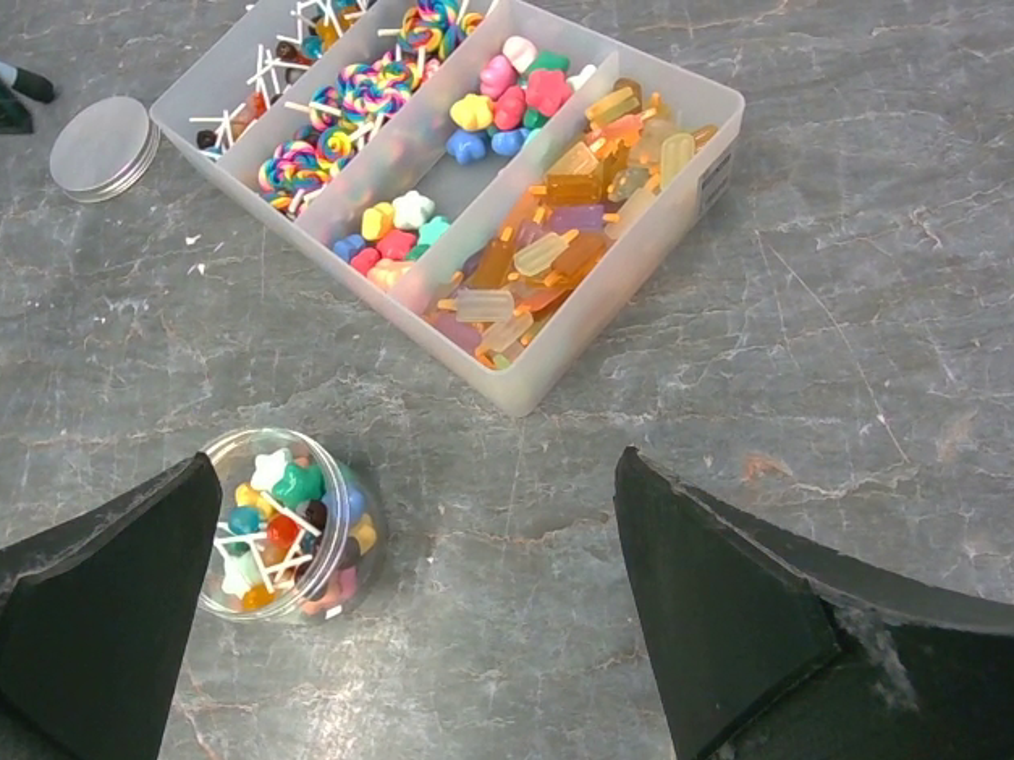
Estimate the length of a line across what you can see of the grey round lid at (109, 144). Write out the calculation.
Actual size ≈ 8.0 cm
Endpoints: (64, 190), (145, 109)
Size in pixels = √((145 - 64)² + (190 - 109)²) = 115 px
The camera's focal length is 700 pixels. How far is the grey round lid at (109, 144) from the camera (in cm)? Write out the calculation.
Distance = focal length × actual size / size in pixels = 700 × 8.0 / 115 = 48.7 cm
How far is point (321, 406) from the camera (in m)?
0.374
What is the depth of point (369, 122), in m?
0.390
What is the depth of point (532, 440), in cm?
33.5
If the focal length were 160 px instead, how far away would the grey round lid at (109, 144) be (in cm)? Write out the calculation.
Distance = focal length × actual size / size in pixels = 160 × 8.0 / 115 = 11.1 cm
